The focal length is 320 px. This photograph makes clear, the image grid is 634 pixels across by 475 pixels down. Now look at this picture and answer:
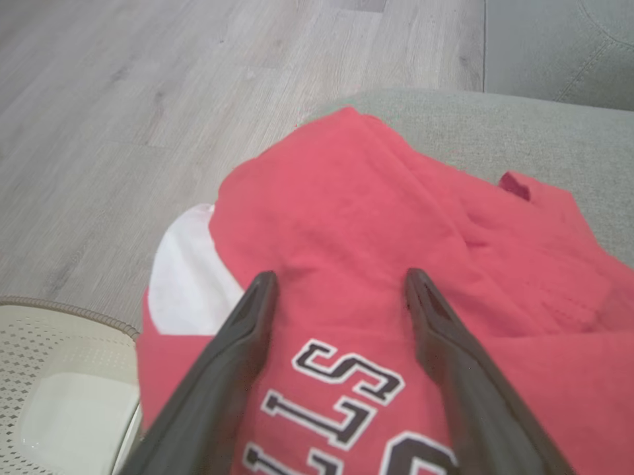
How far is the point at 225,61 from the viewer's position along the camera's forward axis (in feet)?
2.850

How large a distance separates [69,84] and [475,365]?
119.0cm

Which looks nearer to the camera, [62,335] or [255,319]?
[255,319]

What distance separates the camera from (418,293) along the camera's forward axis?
0.090 meters

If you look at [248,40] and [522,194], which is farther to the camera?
[248,40]

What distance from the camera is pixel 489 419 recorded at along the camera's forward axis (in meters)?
0.056

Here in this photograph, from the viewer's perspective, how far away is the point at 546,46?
1.246 feet

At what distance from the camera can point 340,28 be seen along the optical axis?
2.905 feet

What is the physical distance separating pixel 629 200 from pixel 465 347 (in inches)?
6.88

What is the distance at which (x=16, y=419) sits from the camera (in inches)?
19.20

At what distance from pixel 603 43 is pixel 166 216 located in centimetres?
72.7

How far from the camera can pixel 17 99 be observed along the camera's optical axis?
91.4cm

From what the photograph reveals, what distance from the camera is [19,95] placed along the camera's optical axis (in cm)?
92.1

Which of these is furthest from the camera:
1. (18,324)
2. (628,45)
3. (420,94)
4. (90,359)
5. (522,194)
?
(90,359)

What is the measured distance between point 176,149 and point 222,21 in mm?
469

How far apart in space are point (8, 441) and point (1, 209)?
0.518 metres

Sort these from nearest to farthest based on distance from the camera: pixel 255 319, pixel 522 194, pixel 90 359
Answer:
pixel 255 319 < pixel 522 194 < pixel 90 359

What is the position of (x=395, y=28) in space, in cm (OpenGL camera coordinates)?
(21.2, 56.2, -86.4)

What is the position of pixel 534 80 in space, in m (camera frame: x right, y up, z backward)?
(0.276, 0.200, -0.393)

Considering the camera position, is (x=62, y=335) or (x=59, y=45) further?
(x=59, y=45)

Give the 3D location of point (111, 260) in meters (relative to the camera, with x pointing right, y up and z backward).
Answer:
(-0.400, -0.046, -0.649)

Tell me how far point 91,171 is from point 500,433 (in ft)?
2.970

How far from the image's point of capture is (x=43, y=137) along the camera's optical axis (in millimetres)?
826
